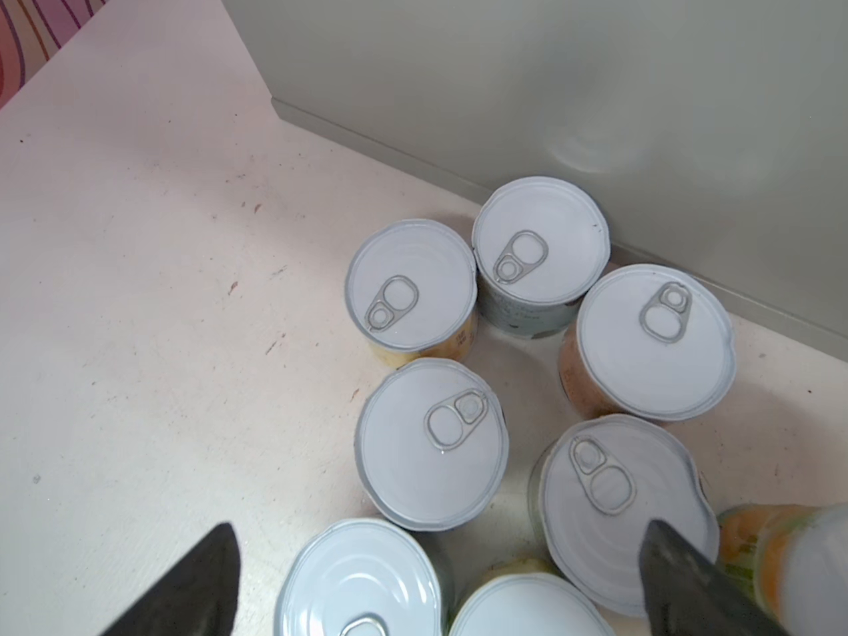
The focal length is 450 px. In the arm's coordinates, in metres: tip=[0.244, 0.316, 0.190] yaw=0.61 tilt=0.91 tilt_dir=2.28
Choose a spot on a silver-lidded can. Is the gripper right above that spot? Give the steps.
Silver-lidded can: pixel (429, 427)
Where the gripper would land: (460, 530)
Error right in the image ≈ -0.014 m
Error up in the image ≈ 0.041 m
Image right, in the arm's axes = (cos(yaw), sin(yaw)) = (cos(0.61), sin(0.61)) = (0.820, 0.573)
Image up, in the arm's axes = (-sin(yaw), cos(yaw)) = (-0.573, 0.820)
Move = error right · image right + error up · image up = -0.014 · (0.820, 0.573) + 0.041 · (-0.573, 0.820) = (-0.035, 0.026) m
Goal = tip + move = (0.244, 0.316) + (-0.035, 0.026) = (0.209, 0.342) m
Distance to move = √((-0.035)² + 0.026²) = 0.044 m
Lined up (within 0.02 m)? 0.044 ≥ 0.02, so no
